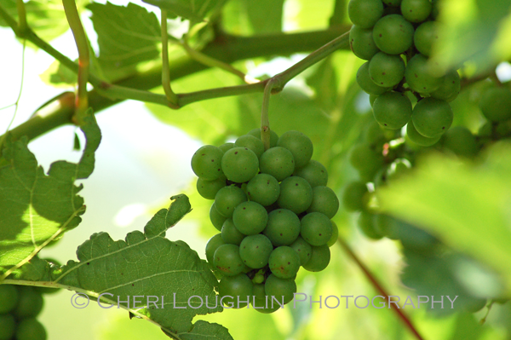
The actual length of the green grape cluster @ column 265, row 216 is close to 65 mm.
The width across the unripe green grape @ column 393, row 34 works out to 14 mm.
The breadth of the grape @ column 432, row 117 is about 14 mm.
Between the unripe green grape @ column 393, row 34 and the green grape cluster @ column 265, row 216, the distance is 75 mm.
